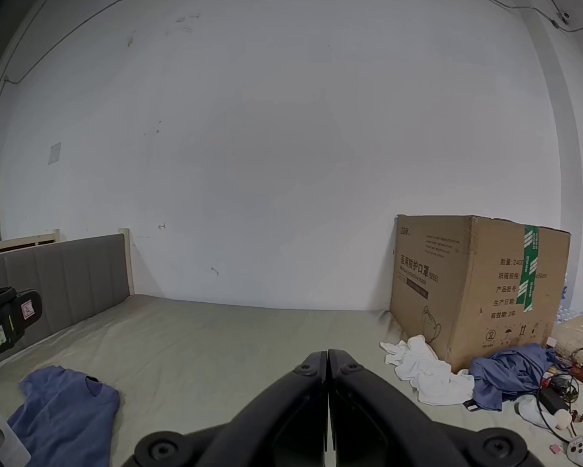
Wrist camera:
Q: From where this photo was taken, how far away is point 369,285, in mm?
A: 1122
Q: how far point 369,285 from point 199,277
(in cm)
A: 89.3
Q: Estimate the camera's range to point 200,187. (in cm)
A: 117.7
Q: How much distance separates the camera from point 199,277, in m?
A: 1.207
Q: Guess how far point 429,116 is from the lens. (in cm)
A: 102.5
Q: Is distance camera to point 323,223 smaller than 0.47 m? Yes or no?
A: no
